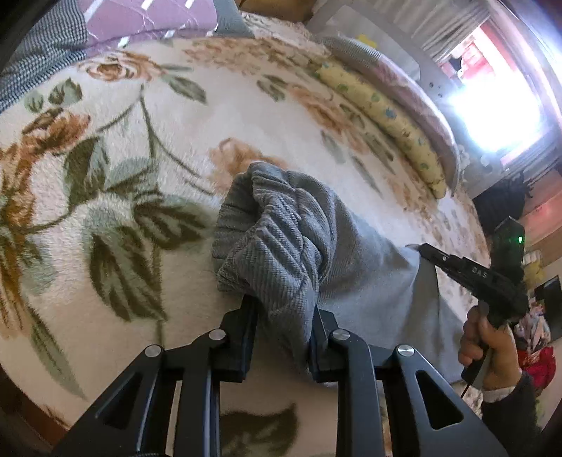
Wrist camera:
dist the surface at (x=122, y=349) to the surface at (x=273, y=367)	0.087 metres.
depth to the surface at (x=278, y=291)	0.092 metres.
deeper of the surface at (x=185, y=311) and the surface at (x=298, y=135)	The surface at (x=298, y=135).
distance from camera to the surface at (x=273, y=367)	0.114 metres.
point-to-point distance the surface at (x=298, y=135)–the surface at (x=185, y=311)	0.244 metres.
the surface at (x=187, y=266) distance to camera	0.120 metres.
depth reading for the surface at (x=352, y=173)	0.289 metres.
